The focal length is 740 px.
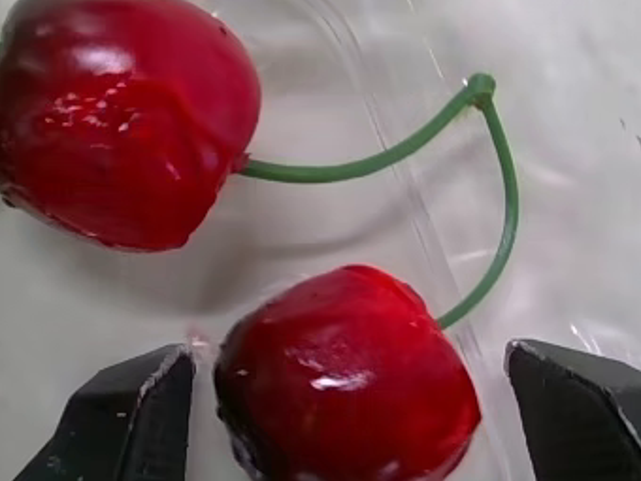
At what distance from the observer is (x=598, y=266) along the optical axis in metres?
0.113

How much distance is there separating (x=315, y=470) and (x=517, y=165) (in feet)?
0.183

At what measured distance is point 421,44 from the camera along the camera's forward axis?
111 mm

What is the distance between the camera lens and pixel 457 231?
0.360ft

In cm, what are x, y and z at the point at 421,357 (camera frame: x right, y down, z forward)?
(1.2, 1.4, 8.7)

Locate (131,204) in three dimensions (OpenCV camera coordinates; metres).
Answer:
(-0.021, -0.004, 0.083)

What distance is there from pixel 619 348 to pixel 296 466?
0.056 metres

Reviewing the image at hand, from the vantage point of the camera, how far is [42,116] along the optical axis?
8.0cm

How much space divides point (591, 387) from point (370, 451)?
0.083 ft

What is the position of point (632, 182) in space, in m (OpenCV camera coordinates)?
(0.048, -0.009, 0.115)

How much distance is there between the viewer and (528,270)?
0.112 metres

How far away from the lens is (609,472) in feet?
0.241

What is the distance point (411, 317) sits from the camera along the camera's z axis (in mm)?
90

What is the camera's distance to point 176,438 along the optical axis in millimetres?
96

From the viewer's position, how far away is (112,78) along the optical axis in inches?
3.14

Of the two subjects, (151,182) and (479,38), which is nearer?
(151,182)

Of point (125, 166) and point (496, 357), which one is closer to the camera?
point (125, 166)

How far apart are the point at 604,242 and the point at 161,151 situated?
0.069 metres

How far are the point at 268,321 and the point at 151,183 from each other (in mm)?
22

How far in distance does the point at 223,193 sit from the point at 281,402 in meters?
0.033

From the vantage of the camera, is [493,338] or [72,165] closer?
[72,165]
